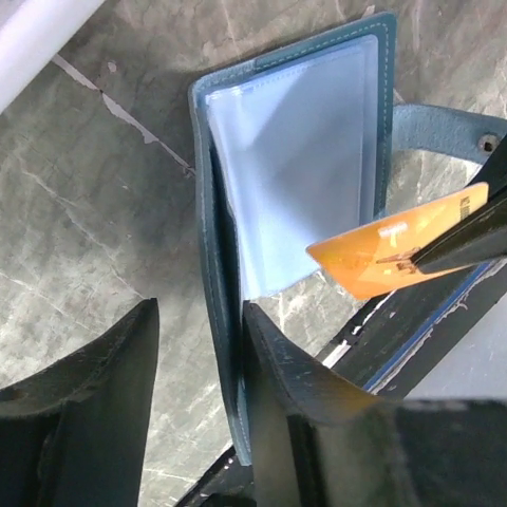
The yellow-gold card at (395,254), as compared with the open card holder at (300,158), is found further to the right in the image.
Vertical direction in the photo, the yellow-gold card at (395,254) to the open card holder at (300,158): up.
